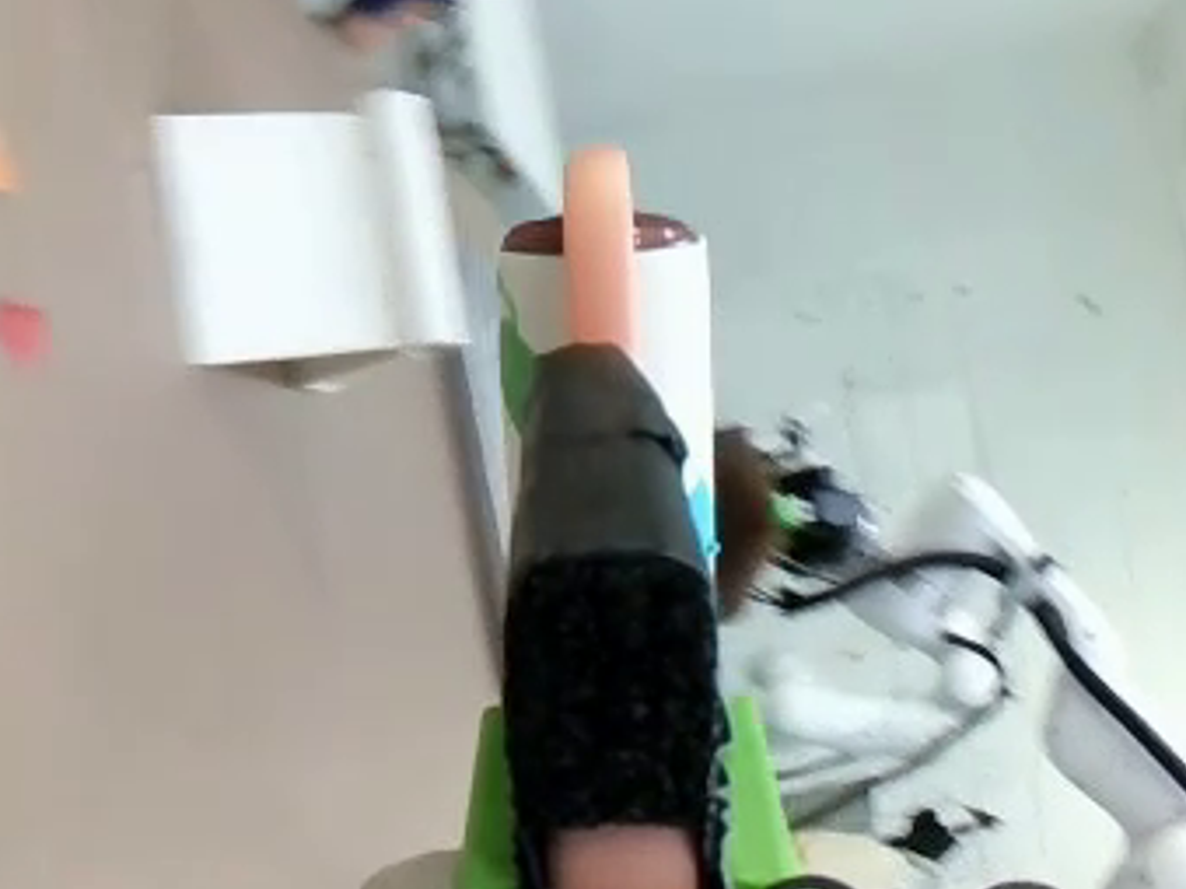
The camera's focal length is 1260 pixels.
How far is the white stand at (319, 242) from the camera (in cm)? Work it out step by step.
True size ≈ 11.3 cm
Opposite edges: (173, 262), (447, 225)
Size in the image = √((447 − 173)² + (262 − 225)²) = 276 px
Distance = focal length × true size ÷ size in the image = 1260 × 11.3 ÷ 276 = 51.6 cm
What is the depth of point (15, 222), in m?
0.357
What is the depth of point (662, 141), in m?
4.365
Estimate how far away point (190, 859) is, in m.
0.398
